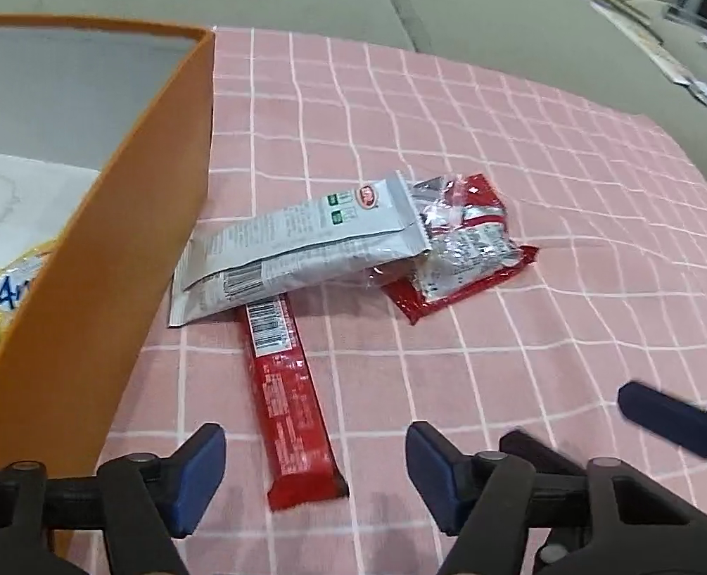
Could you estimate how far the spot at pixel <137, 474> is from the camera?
8.8 centimeters
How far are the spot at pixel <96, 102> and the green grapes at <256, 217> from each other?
no green grapes in view
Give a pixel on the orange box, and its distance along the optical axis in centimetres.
<164, 177>, 23.0 centimeters
